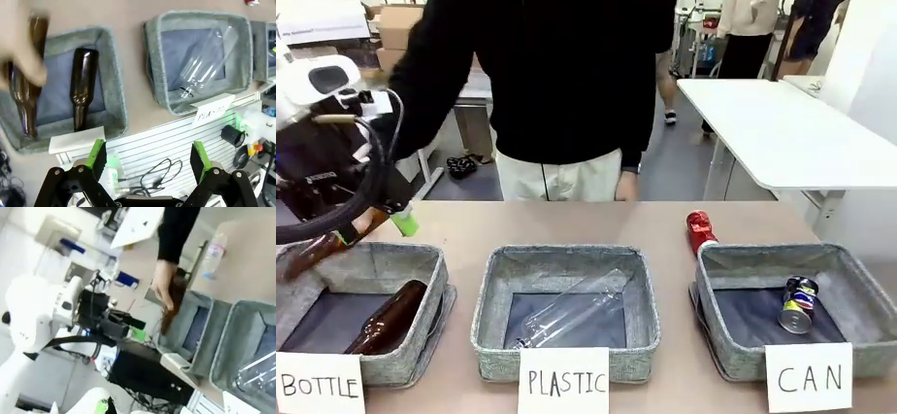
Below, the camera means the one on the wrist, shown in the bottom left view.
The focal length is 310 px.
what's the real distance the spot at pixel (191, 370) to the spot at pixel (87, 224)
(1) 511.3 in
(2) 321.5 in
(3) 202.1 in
(3) 202.1 in
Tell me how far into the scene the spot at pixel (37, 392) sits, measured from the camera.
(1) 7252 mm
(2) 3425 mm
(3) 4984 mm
(3) 4984 mm
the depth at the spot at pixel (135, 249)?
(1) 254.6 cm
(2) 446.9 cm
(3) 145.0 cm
(1) 254.6 cm
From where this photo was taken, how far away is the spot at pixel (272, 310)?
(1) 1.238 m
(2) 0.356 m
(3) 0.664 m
(3) 0.664 m
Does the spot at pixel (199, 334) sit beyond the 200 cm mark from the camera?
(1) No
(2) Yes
(1) No
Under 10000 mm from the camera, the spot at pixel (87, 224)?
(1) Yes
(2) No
(1) Yes
